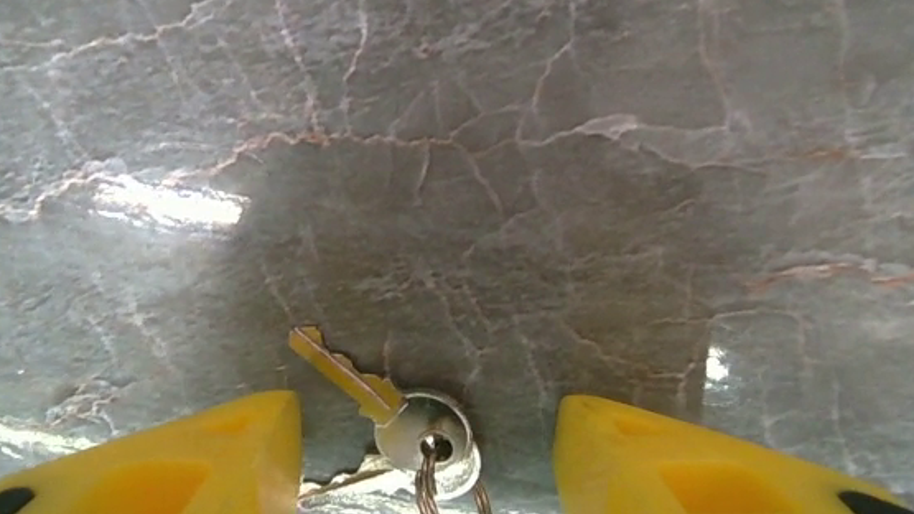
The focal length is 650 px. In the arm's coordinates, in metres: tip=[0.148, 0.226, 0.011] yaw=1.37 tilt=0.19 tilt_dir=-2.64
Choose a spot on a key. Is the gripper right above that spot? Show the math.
Key: at (377, 397)
Spot straight below the gripper: (432, 421)
Error right in the picture ≈ -0.008 m
Error up in the picture ≈ 0.004 m
Picture right, in the arm's axes = (cos(yaw), sin(yaw)) = (cos(1.37), sin(1.37)) = (0.199, 0.980)
Picture up, in the arm's axes = (-sin(yaw), cos(yaw)) = (-0.980, 0.199)
Move = error right × picture right + error up × picture up = -0.008 × (0.199, 0.980) + 0.004 × (-0.980, 0.199) = (-0.006, -0.007) m
Goal = tip + move = (0.148, 0.226) + (-0.006, -0.007) = (0.142, 0.219) m
Distance to move = √((-0.006)² + (-0.007)²) = 0.009 m
Lined up (within 0.02 m)? 0.009 < 0.02, so yes
